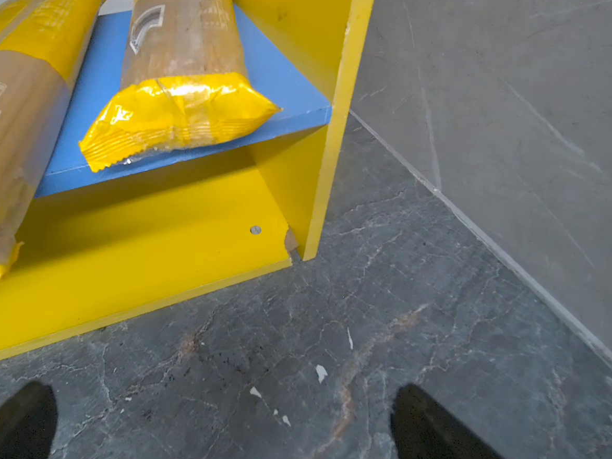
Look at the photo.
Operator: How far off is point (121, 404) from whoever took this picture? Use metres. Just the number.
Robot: 0.222
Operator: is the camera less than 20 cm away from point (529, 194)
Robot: no
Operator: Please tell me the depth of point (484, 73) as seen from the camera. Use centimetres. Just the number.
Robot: 37.0
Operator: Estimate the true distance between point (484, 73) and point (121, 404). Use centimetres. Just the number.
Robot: 40.8
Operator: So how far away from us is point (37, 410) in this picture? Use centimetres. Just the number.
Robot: 7.5
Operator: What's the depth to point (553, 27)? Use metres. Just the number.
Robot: 0.316
